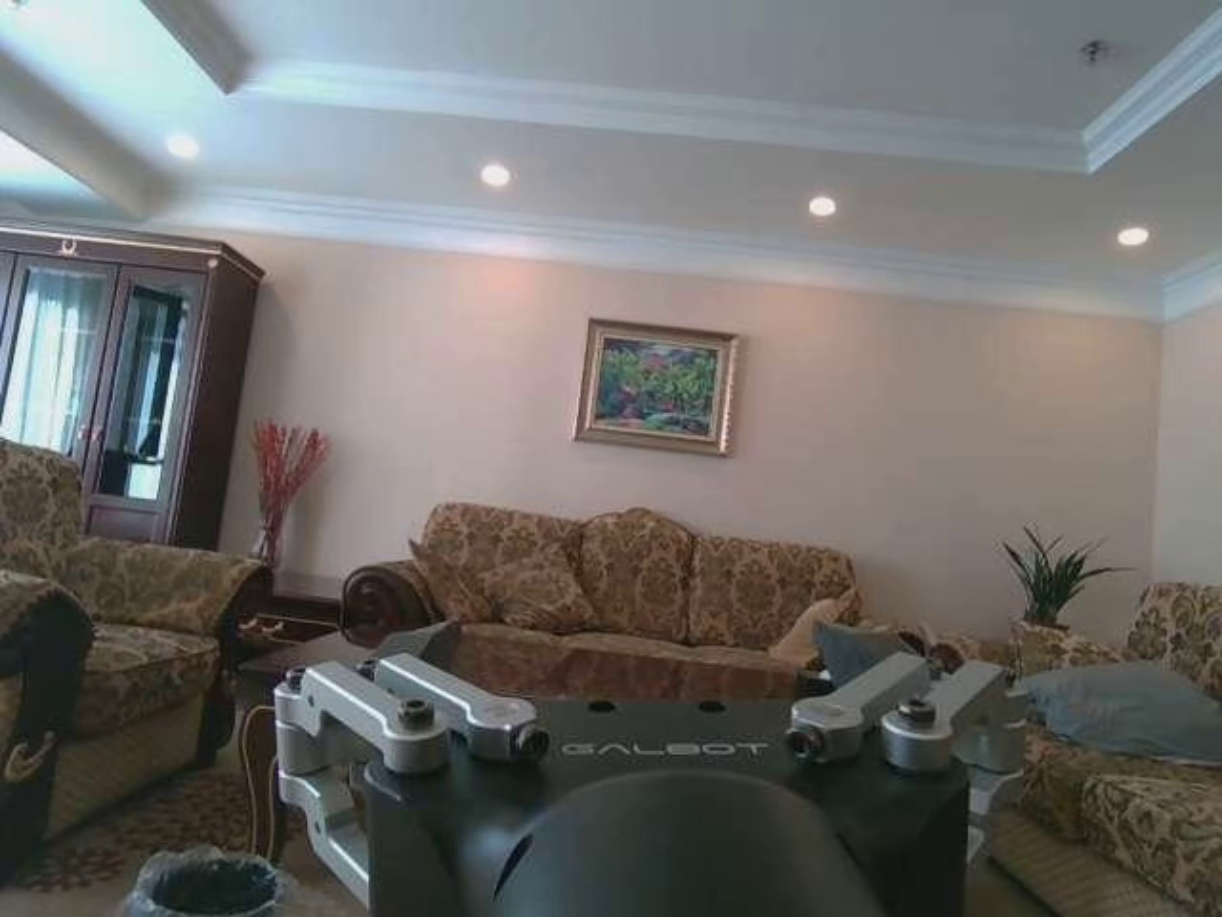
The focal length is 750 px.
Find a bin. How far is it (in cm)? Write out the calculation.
Position in the image: (205, 881)
Edges: (134, 881), (277, 881)
Size in the image = 277 − 134 = 143 px
Real size ≈ 21.3 cm
Depth = focal length × real size / size in the image = 750 × 21.3 / 143 = 111.7 cm
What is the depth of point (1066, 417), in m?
3.774
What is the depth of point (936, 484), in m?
3.760
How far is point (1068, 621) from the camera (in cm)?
361.4
